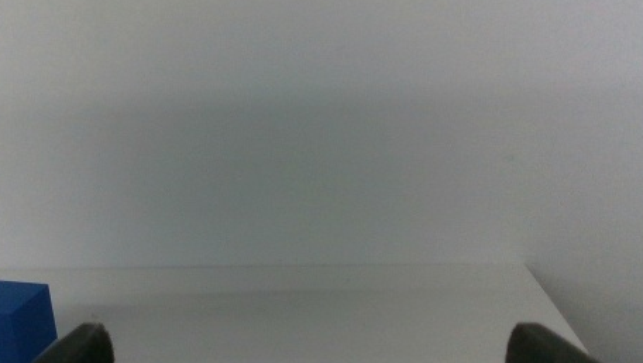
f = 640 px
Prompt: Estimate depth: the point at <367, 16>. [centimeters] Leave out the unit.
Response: 59.6

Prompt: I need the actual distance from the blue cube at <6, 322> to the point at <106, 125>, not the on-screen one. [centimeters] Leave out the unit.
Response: 22.8

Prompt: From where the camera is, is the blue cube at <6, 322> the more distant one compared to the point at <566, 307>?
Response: No.

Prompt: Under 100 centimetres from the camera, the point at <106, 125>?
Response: Yes.

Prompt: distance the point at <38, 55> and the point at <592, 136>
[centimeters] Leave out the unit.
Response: 53.4

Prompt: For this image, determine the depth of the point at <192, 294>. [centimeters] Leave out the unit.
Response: 60.6

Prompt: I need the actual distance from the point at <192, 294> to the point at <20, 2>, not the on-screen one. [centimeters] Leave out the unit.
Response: 31.9

